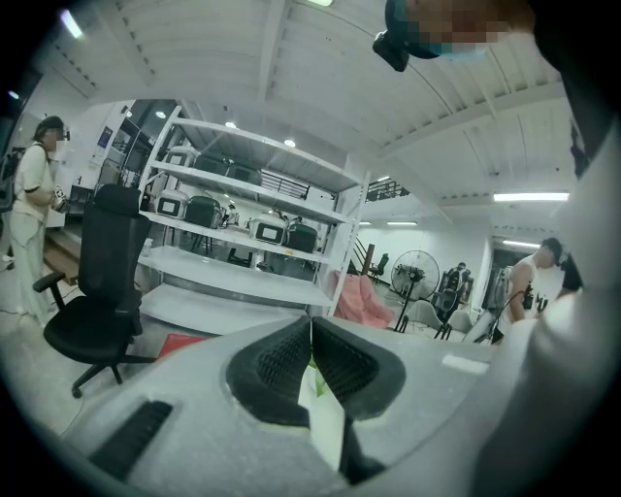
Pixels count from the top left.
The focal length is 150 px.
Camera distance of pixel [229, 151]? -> Approx. 1.33 meters.
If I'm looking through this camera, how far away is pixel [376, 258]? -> Approx. 5.73 meters.
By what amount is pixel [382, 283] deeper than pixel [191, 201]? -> Approx. 4.01 meters.
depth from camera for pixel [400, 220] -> Approx. 5.10 meters.
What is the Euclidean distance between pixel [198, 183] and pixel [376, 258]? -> Approx. 6.06 meters.
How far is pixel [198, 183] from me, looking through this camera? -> Approx. 1.30 meters.
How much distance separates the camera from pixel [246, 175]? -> Approx. 1.14 meters.
